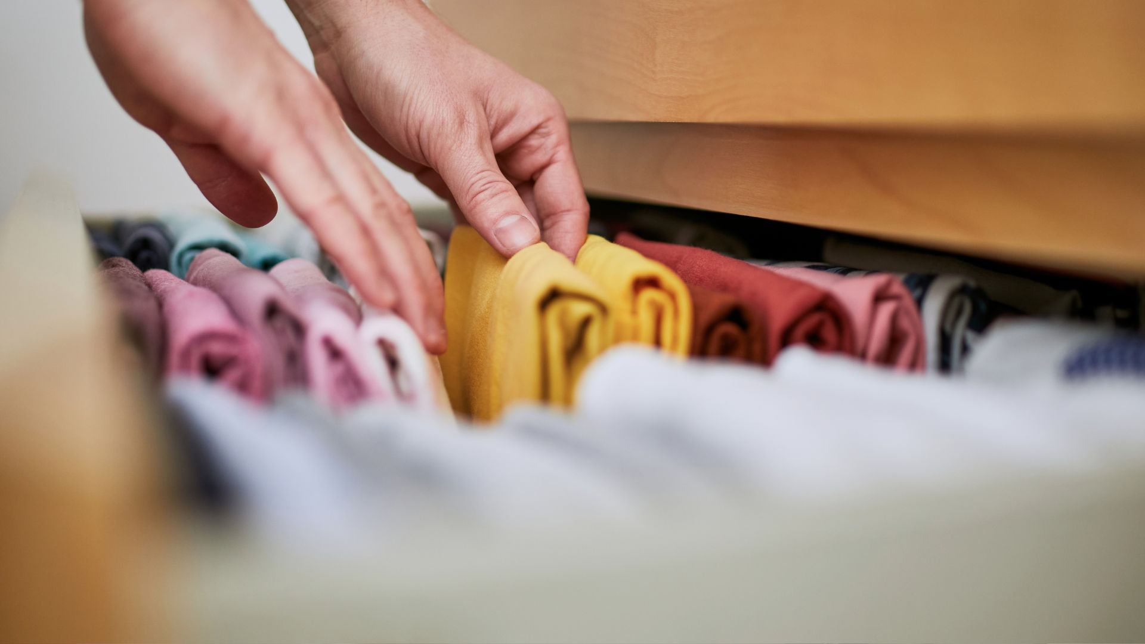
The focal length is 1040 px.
The real-world width of the teal folded garment at (x=198, y=238) is close to 0.050 metres.
The breadth of the pink folded cloth at (x=875, y=315) is about 0.044 metres.
The distance from the pink folded cloth at (x=875, y=315) to the folded yellow cloth at (x=516, y=327) is 0.185 metres.
Of the teal folded garment at (x=198, y=238) and the pink folded cloth at (x=875, y=315), the one farther from the camera is the teal folded garment.
